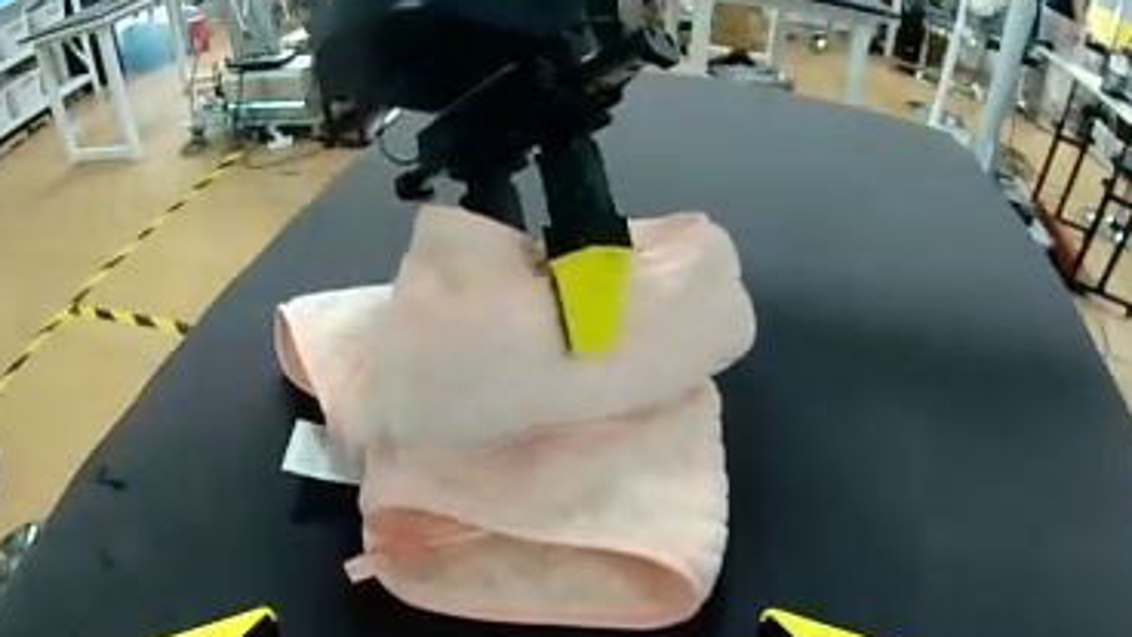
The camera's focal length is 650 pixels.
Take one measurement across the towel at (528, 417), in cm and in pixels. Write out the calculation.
True size: about 17.9 cm
Edge pixels: (325, 412), (719, 422)
Apparent size = sqrt((719 - 325)^2 + (422 - 412)^2) = 394 px
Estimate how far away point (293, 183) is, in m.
2.187
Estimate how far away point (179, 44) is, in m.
3.030
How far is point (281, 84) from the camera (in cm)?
230.8
